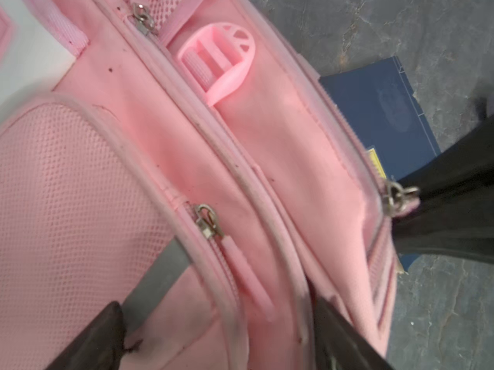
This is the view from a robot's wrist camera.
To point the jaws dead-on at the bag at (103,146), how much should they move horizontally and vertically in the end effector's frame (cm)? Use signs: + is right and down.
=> -4.5, -4.7
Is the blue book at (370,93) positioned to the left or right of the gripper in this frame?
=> right
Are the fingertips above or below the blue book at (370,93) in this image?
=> below
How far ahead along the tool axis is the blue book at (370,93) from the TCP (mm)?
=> 214
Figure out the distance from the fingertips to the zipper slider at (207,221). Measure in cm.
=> 3.1
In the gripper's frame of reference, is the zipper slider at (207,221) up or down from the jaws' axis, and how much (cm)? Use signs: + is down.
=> -2.6
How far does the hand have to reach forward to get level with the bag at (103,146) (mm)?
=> 35
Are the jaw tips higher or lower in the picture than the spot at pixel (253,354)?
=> higher
